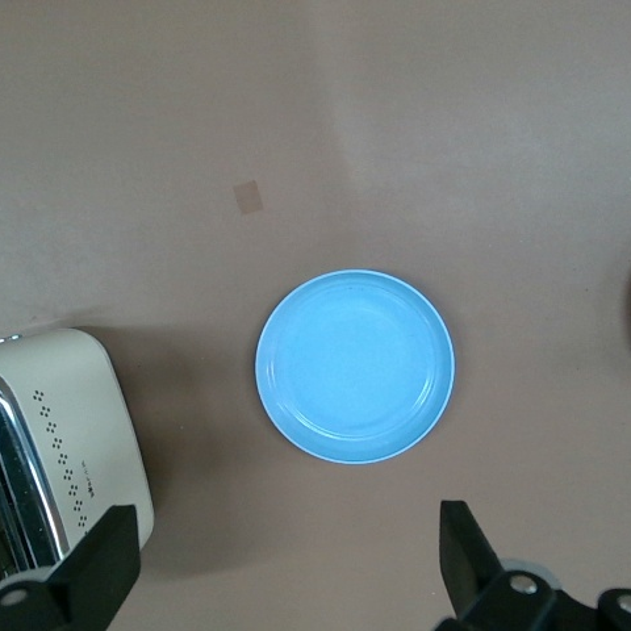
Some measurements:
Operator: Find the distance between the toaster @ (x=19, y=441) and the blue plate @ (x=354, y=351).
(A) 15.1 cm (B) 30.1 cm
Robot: B
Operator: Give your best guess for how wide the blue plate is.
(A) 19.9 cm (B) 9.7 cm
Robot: A
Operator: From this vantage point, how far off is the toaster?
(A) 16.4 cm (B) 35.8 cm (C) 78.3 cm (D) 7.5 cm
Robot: B
